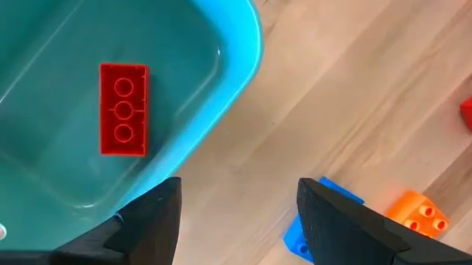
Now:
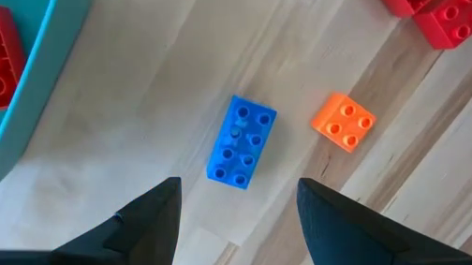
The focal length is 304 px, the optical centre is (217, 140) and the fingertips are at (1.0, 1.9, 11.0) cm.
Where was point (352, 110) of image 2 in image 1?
[431, 212]
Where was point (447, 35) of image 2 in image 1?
out of view
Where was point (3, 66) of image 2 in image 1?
[135, 118]
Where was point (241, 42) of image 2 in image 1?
[339, 132]
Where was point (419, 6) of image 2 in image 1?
out of view
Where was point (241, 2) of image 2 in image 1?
[346, 100]
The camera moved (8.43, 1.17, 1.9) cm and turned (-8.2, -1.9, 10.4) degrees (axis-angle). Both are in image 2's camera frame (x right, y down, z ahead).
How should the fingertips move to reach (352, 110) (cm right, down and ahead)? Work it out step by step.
In image 1: (431, 212)
Lens distortion: small
Without the rotation = (431, 212) rotated by (8.2, 1.9, -10.4) degrees = (449, 128)
Shift in x = 449 - 352 = 97 px
Pixels from centre = 449 - 217 = 232 px
Depth = (focal length * move right - pixels from centre * move ahead) / shift = (304 * 8.43 - 232 * 1.9) / 97 = (2562.72 - 440.8) / 97 = 2121.92 / 97 = 21.9 cm
Right of the camera = (x - centre x) * depth / focal length = (352 - 217) * 21.9 / 304 = 9.7 cm
Down from the camera = (y - centre y) * depth / focal length = (110 - 140) * 21.9 / 304 = -2.2 cm
Offset = (right, down, depth) - fingertips = (9.7, -2.2, 21.9) - (1.0, 1.9, 11.0) = (8.7, -4.1, 10.9) cm
Between the fingers? no
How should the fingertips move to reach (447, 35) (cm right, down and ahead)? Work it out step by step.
In image 1: out of view, so can't triangulate
Depth: about 20.7 cm
Right of the camera: about 15.9 cm
Down from the camera: about -7.3 cm
Offset = (right, down, depth) - fingertips = (15.9, -7.3, 20.7) - (1.0, 1.9, 11.0) = (14.9, -9.2, 9.7) cm
Between the fingers? no
